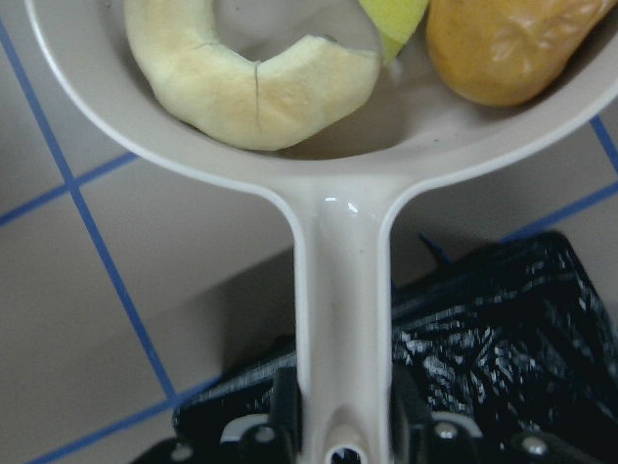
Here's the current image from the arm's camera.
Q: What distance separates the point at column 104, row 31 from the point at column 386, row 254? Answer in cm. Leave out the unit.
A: 14.4
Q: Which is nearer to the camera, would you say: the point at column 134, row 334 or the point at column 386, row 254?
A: point at column 386, row 254
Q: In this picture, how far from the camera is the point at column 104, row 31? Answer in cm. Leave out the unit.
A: 18.3
